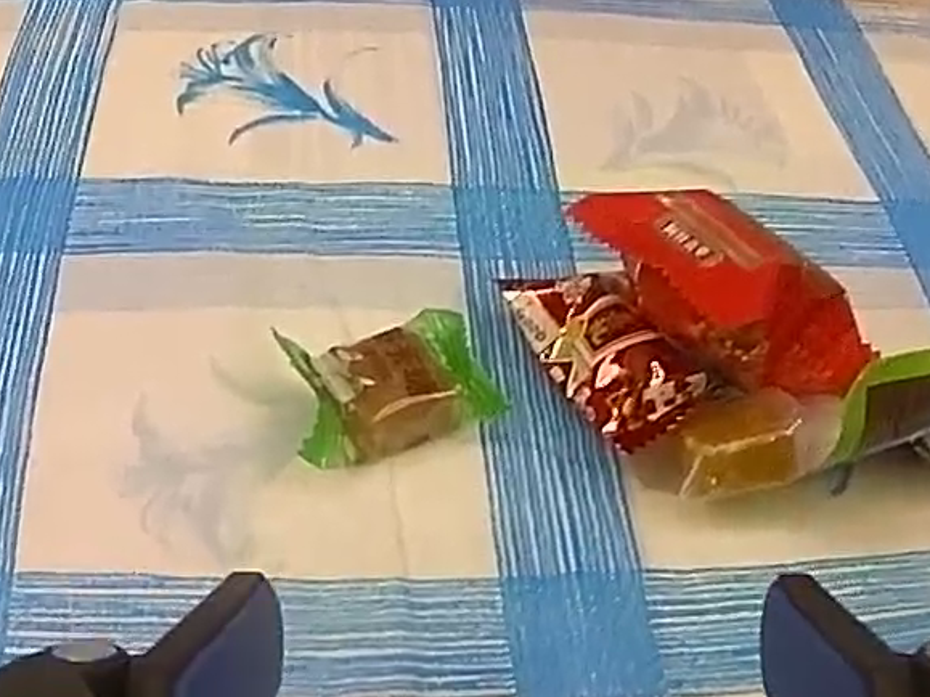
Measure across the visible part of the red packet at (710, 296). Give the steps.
Physical span ≈ 2.8 cm
Opposite edges: (676, 344), (762, 227)
Span in pixels = sqrt((762 - 676)^2 + (344 - 227)^2) = 145 px
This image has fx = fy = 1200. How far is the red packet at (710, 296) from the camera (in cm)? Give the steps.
Distance = focal length * physical span / span in pixels = 1200 * 2.8 / 145 = 23.2 cm
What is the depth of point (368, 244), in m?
0.281
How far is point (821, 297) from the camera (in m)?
0.235
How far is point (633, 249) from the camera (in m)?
0.236
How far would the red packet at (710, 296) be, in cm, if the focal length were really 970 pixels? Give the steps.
Distance = focal length * physical span / span in pixels = 970 * 2.8 / 145 = 18.7 cm
